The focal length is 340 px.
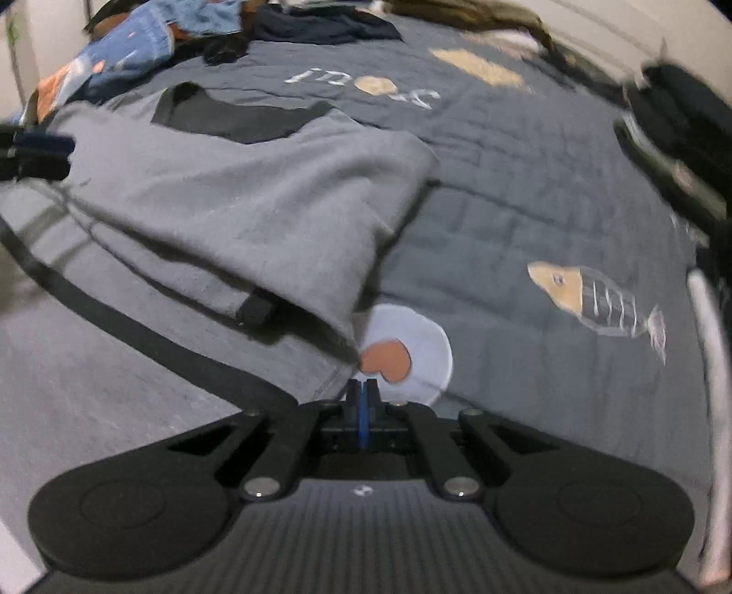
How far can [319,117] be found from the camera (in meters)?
0.297

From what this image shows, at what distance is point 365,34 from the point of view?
59.8cm

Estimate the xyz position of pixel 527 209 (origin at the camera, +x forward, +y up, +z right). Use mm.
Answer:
(262, 84, 143)

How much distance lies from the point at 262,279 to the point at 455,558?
151 millimetres

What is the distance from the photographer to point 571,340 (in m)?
0.187

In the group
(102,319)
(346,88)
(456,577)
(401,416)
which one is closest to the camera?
(456,577)

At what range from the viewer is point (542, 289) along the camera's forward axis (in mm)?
210

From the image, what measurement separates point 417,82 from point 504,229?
1.092 ft

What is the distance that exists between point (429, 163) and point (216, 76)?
39.3cm

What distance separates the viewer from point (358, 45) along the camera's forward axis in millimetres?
558

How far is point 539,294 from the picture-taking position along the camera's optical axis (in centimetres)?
20.7

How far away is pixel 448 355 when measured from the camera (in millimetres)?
176

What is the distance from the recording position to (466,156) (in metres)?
0.304

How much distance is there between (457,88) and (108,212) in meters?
0.497

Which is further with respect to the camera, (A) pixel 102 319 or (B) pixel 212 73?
(B) pixel 212 73

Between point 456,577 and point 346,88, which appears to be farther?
point 346,88

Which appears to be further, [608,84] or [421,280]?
[608,84]

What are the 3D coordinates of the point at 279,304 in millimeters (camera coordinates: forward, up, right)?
(171, 1, -42)

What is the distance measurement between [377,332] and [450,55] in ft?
2.509

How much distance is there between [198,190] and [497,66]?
2.620 feet

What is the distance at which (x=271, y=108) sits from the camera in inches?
12.53

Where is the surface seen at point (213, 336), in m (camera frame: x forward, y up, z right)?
(0.161, -0.015, -0.075)

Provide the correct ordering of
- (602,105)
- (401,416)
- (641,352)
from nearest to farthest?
(401,416) < (641,352) < (602,105)
